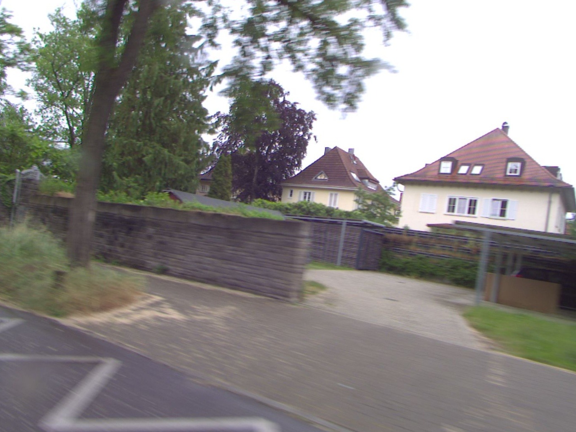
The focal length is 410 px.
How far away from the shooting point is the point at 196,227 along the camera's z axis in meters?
10.1

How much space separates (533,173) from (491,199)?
365cm

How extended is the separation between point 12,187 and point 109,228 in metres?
6.34

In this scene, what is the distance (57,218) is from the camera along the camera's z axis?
42.7ft

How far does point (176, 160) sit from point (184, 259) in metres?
15.6

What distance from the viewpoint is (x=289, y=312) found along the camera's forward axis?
7.65 metres

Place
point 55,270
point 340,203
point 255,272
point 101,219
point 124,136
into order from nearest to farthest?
point 55,270 → point 255,272 → point 101,219 → point 124,136 → point 340,203

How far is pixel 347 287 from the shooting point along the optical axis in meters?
13.2

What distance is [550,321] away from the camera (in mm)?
11390

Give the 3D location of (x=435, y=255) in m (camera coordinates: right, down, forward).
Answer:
(7.91, 2.05, 22.39)

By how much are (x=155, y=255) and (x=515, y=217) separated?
101 feet

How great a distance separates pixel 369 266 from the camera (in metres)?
22.5

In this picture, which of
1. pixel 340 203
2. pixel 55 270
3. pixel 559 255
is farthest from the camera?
pixel 340 203

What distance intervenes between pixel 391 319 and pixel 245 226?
12.1ft

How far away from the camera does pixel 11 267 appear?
723 centimetres

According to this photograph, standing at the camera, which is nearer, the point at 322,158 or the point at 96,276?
the point at 96,276

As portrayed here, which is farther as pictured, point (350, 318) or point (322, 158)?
point (322, 158)

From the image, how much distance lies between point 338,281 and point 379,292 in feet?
6.43

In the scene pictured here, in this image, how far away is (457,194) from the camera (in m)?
35.7

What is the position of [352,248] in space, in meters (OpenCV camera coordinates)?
(3.37, 1.62, 21.58)

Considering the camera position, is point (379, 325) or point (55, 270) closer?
point (55, 270)

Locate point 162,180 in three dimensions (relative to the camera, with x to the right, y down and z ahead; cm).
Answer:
(-800, -218, 2631)

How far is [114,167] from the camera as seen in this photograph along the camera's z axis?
23.6 meters
